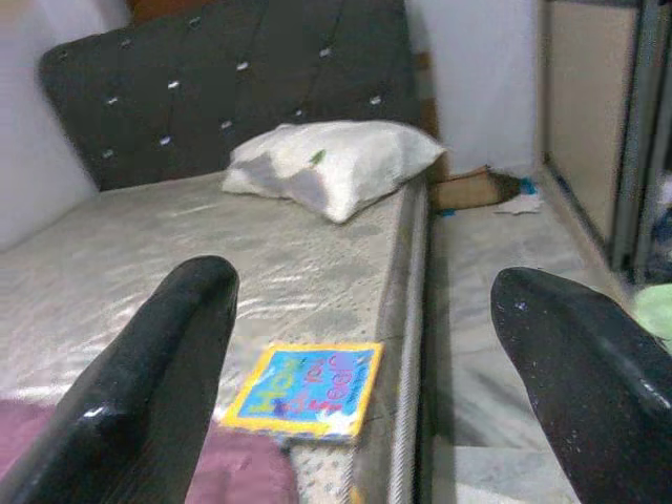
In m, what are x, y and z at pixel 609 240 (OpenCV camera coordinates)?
(0.707, -0.026, 1.111)

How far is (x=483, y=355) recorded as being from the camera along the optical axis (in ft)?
3.612

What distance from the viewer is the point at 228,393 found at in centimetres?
62.2

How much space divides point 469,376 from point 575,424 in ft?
3.489

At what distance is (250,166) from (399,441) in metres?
0.943

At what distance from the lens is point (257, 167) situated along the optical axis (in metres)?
1.260

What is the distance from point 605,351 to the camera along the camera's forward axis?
0.065 metres

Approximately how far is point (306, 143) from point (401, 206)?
0.325 m

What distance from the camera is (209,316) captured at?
3.31 inches

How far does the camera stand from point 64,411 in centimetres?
5.8

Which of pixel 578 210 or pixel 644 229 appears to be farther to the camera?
pixel 578 210

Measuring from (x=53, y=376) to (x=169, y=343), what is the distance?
0.869m

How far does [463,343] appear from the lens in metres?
1.157

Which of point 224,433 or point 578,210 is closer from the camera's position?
point 224,433

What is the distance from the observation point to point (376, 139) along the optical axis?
1.087m

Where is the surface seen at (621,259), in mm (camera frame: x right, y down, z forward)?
(717, 23, 1081)

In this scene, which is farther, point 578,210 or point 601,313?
point 578,210
